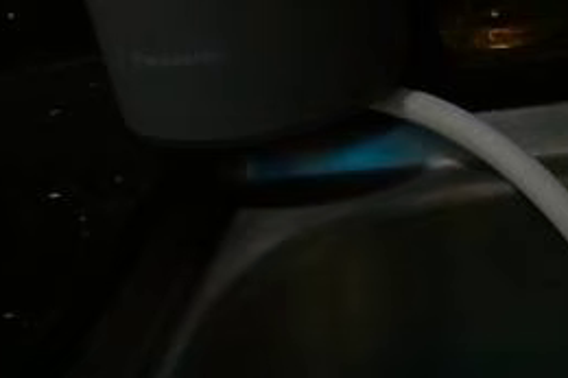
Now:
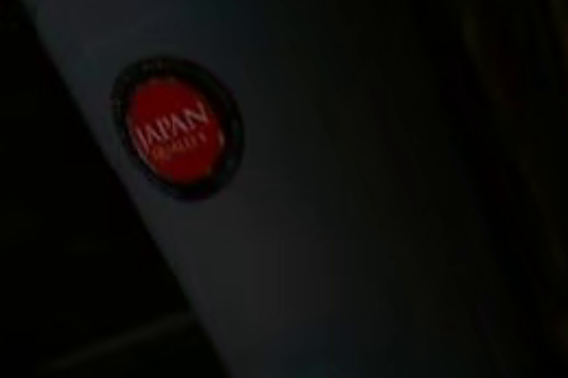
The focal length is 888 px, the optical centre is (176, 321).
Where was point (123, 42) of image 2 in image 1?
out of view
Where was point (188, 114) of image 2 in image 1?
out of view
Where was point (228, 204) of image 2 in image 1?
out of view
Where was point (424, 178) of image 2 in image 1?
out of view
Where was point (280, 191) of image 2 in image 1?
out of view
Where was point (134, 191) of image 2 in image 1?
out of view
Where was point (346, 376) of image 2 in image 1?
out of view
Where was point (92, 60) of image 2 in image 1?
out of view
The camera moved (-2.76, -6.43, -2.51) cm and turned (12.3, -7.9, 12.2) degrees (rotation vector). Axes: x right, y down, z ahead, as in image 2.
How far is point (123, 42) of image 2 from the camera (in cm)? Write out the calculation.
Match in image 1: out of view, so can't triangulate
Depth ~ 28.2 cm
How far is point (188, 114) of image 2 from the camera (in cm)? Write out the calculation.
Match in image 1: out of view, so can't triangulate
Depth ~ 27.9 cm
